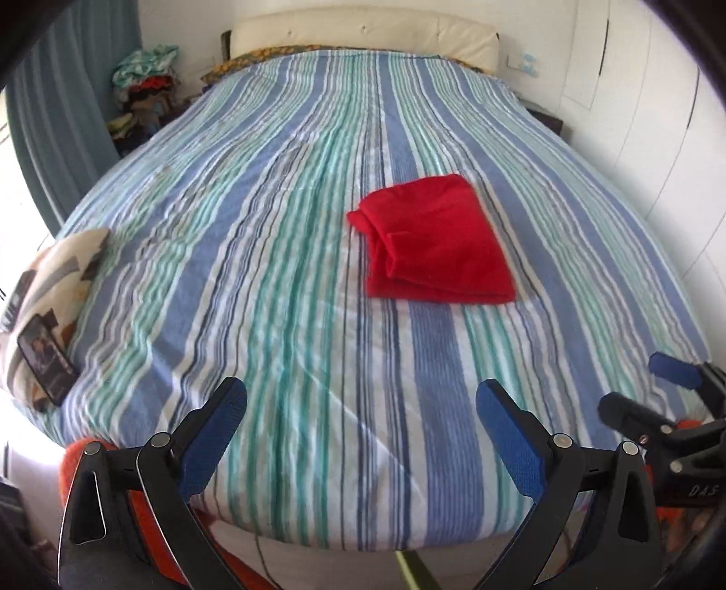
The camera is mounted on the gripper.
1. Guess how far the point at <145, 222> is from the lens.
449 mm
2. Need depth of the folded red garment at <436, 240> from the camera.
340 mm
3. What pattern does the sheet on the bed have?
Blue, green and white stripes
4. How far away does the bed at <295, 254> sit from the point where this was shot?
375 mm
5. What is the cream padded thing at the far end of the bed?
It is the bed's headboard.
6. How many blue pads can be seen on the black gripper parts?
Three blue pads
